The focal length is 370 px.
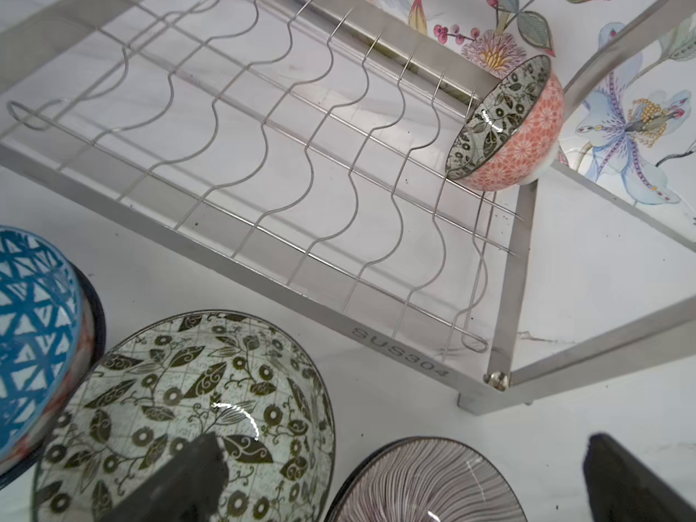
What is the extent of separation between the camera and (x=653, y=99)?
1.197ft

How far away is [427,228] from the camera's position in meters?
0.34

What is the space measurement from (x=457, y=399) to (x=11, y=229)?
0.923 ft

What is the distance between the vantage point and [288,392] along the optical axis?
8.59 inches

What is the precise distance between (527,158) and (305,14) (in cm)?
27.1

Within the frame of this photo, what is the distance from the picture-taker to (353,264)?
306 mm

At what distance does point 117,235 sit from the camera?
286 mm

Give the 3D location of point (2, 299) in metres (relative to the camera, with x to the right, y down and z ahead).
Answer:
(-0.183, 0.019, 0.230)

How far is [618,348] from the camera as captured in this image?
14.7cm

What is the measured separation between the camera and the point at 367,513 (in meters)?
0.20

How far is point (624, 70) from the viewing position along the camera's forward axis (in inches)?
14.14

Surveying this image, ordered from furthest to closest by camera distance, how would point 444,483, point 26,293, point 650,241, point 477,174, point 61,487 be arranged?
1. point 650,241
2. point 477,174
3. point 26,293
4. point 444,483
5. point 61,487

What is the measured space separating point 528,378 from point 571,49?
1.178 ft

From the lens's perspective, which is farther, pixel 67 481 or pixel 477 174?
pixel 477 174

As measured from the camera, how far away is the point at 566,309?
13.18 inches

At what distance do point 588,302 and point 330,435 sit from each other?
0.980 feet

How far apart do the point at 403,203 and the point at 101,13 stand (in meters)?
0.27

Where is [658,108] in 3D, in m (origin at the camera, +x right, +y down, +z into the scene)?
(0.354, -0.163, 0.369)

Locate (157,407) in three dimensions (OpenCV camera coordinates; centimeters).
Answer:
(-9.8, 7.1, 21.5)

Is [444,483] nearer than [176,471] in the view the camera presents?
No

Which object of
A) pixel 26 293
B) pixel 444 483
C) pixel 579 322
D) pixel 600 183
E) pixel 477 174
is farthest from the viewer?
pixel 600 183

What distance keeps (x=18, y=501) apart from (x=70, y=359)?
102mm
